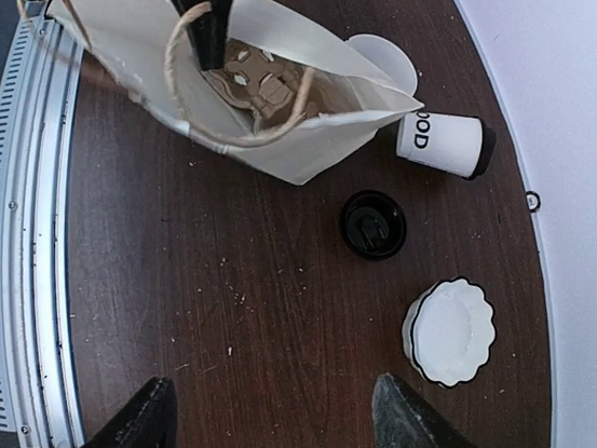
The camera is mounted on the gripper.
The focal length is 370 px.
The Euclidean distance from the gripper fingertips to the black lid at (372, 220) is 384 mm.
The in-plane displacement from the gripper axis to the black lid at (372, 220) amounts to 129 mm to the right and 115 mm down.
